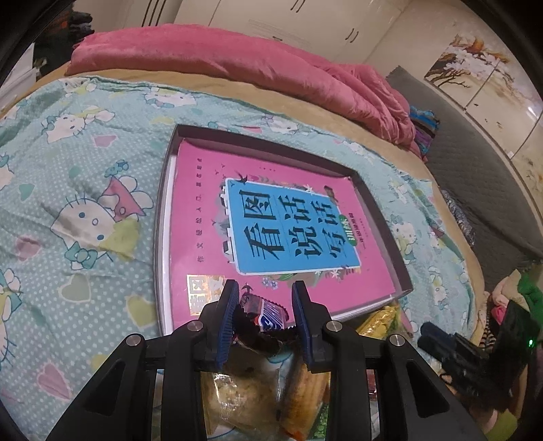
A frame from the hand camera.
i need the depth for pixel column 189, row 81
[centimeters] Roughly is fine.
Close to 33 centimetres.

what is distance of pixel column 363, row 344 to the camera
[centimeters] Roughly is fine.
Roughly 7 centimetres from the viewpoint.

Am I right that pixel column 212, row 380 is closer to the camera than pixel column 342, row 138, or not?
Yes

Camera distance of pixel column 257, row 359? [centimeters] Roughly is fine.
15 centimetres or so.

If you measured straight from pixel column 373, row 238 to pixel column 212, row 380 with a ruler, what would you get? [centimeters] Roughly is fine.
About 29 centimetres apart.

